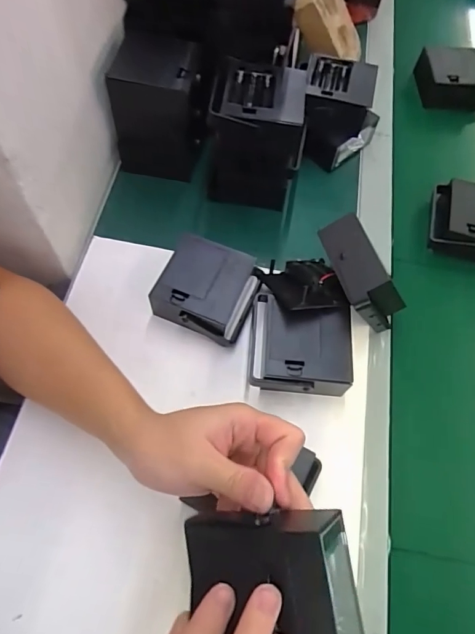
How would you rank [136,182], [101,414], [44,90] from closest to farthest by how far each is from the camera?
[101,414]
[44,90]
[136,182]

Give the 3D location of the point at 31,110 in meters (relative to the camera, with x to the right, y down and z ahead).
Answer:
(-0.163, -0.163, 0.346)

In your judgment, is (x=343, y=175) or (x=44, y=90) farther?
(x=343, y=175)

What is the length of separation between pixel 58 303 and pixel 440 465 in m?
0.427

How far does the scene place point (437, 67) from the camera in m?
0.607

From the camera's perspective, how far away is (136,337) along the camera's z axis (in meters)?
0.435

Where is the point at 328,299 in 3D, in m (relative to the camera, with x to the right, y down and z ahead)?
(0.084, -0.016, 0.407)

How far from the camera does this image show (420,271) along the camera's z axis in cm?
51.5

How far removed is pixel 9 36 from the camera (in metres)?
0.309

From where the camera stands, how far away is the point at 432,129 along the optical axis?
0.653 meters

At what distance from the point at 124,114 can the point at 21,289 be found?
0.747 feet

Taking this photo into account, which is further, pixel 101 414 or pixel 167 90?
pixel 167 90

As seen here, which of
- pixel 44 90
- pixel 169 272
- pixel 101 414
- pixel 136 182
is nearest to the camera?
pixel 101 414

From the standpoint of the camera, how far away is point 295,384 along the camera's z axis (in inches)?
15.52

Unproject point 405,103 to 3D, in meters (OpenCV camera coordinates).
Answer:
(0.252, -0.321, 0.660)

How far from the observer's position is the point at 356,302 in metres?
0.387

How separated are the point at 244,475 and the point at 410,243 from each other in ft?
1.276

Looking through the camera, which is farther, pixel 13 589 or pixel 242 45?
pixel 242 45

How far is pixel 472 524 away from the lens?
43.4 cm

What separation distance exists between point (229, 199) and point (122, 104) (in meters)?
0.154

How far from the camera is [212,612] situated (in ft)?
0.694

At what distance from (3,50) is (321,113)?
13.14 inches

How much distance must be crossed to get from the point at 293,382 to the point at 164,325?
14.6 centimetres
